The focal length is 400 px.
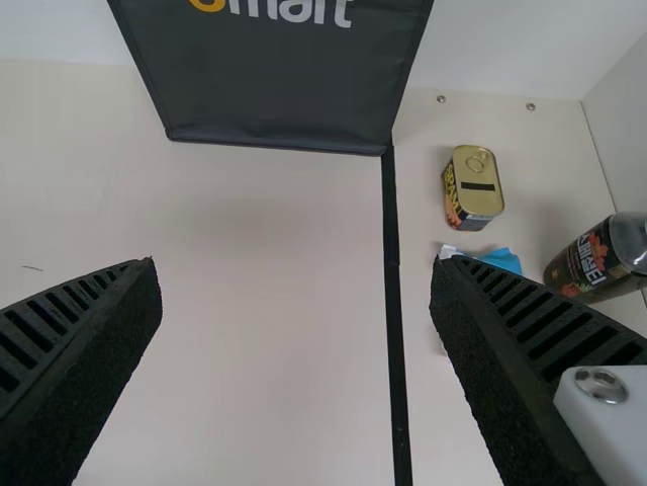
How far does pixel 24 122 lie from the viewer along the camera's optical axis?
0.52 m

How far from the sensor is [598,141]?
0.57 metres

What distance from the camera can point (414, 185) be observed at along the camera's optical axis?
52.3 cm

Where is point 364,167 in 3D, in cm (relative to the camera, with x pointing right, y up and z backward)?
(5.3, 9.9, -52.9)

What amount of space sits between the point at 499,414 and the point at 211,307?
398 mm

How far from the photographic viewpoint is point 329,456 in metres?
0.38

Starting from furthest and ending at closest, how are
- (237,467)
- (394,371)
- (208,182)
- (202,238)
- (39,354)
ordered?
1. (208,182)
2. (202,238)
3. (394,371)
4. (237,467)
5. (39,354)

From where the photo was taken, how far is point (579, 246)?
0.42 meters

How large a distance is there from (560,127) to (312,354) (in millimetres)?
495

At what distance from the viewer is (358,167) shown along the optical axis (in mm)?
528

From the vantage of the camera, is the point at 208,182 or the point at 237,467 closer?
the point at 237,467

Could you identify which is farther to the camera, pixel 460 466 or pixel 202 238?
pixel 202 238

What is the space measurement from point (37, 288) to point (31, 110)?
0.856ft

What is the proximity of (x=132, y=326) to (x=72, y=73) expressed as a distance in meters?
0.62

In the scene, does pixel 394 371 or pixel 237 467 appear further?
pixel 394 371

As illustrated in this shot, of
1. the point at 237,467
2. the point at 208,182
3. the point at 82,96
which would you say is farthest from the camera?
the point at 82,96

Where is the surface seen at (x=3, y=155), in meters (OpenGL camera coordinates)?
(-0.409, 0.111, -0.501)

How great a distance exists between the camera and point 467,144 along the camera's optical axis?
56.0cm

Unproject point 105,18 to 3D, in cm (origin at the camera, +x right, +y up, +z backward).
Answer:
(-28.6, 29.2, -51.4)

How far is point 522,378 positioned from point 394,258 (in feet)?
1.35

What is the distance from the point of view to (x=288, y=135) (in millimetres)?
516

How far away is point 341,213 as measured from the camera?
1.632 ft

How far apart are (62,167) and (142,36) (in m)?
0.21
